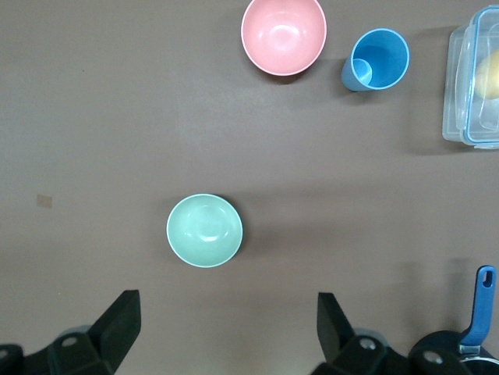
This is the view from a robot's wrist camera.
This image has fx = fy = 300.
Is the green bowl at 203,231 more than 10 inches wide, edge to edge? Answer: no
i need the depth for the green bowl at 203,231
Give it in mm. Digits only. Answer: 577
